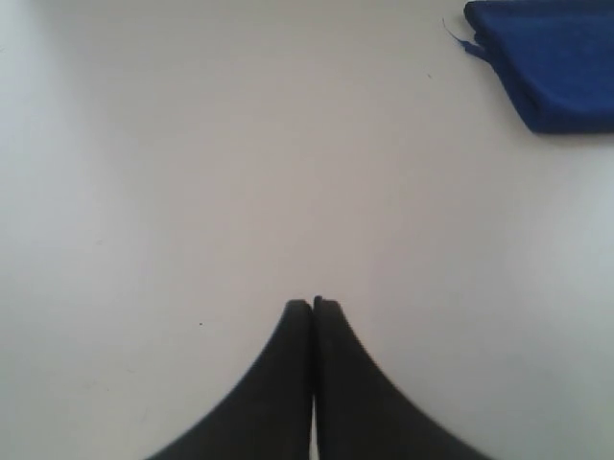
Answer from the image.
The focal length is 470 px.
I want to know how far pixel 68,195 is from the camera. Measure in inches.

11.8 in

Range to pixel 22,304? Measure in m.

0.249 m

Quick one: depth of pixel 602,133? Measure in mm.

352 mm

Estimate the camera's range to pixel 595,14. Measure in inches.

17.3 in

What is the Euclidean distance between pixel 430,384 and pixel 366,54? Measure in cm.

29.5 cm

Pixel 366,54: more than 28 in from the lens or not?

no

